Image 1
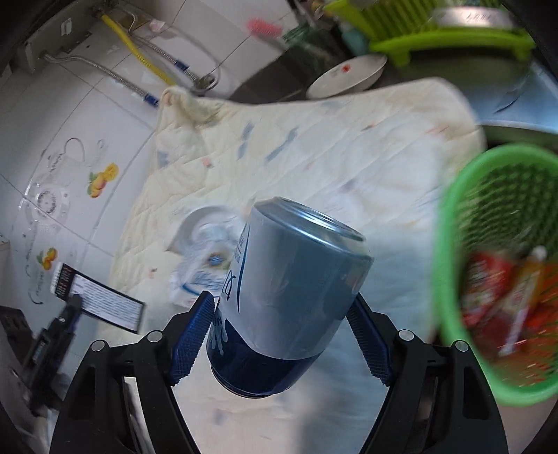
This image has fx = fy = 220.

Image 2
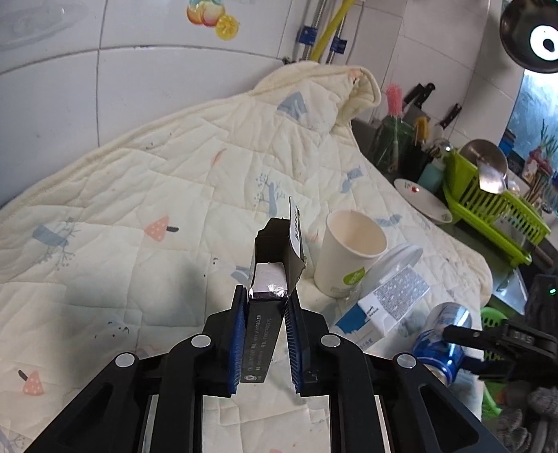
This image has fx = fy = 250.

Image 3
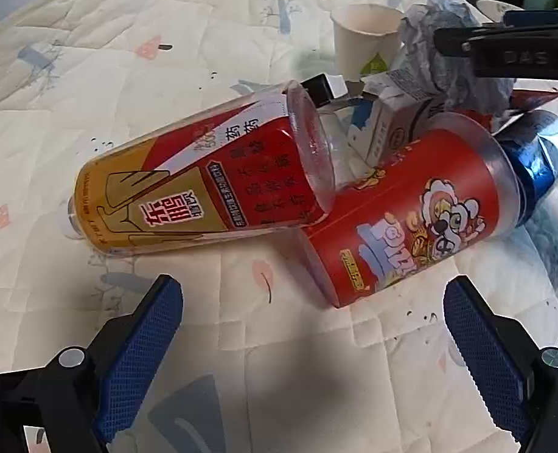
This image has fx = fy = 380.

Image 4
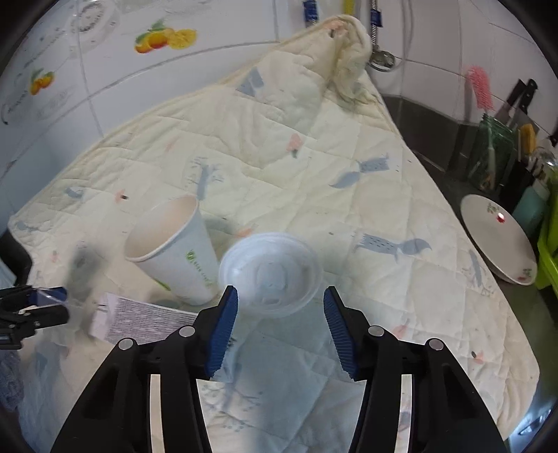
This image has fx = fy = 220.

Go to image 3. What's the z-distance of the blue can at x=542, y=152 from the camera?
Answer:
215 mm
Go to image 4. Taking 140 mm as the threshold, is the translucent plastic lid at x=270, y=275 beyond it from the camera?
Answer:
yes
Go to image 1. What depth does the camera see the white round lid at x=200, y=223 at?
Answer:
264 mm
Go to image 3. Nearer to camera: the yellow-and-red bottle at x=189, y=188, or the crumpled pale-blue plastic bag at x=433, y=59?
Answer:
the yellow-and-red bottle
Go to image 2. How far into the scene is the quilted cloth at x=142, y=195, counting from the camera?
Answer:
224 mm
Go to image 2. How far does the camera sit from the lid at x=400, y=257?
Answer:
244 mm
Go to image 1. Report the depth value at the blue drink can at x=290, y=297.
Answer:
80 mm
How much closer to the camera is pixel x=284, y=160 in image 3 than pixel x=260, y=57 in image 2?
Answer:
186 mm
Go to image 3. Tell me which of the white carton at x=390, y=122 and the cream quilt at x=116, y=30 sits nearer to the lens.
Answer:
the white carton
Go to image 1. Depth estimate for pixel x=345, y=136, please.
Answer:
262 mm
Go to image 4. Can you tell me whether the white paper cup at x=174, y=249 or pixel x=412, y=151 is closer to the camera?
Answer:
the white paper cup at x=174, y=249
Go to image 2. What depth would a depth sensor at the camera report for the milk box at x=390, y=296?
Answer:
219 mm
